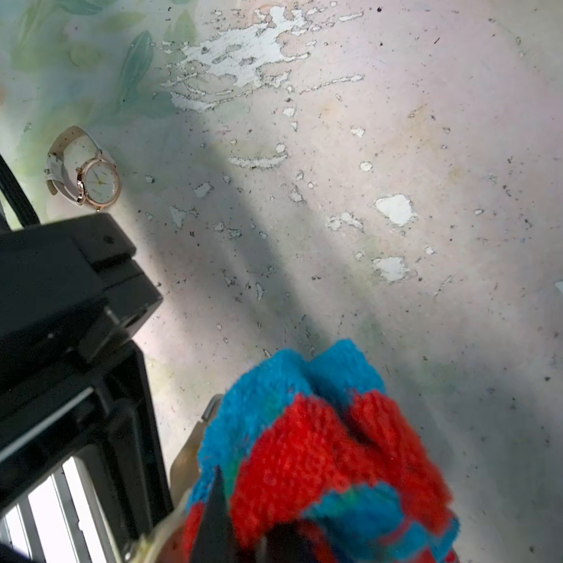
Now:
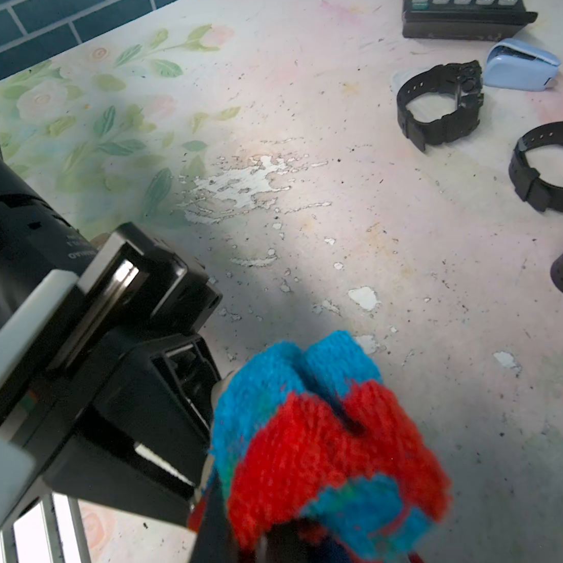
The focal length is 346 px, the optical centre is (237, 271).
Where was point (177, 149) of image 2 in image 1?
[158, 2]
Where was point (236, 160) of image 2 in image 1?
[237, 16]
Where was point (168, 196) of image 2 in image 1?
[149, 73]
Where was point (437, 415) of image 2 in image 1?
[470, 354]
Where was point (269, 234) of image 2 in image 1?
[279, 124]
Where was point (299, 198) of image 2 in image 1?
[320, 70]
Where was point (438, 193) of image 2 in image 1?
[517, 56]
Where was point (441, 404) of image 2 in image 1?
[478, 341]
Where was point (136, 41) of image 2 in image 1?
out of view
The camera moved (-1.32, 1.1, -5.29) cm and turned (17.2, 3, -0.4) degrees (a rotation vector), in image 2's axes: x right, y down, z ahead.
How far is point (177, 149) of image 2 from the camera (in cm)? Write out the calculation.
Match in image 1: (158, 2)
Lens distortion: small, but non-square pixels can throw off triangulation
Depth ~ 36.8 cm
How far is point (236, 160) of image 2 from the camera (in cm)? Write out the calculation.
Match in image 1: (237, 16)
Lens distortion: small, but non-square pixels can throw off triangulation
Depth ~ 35.1 cm
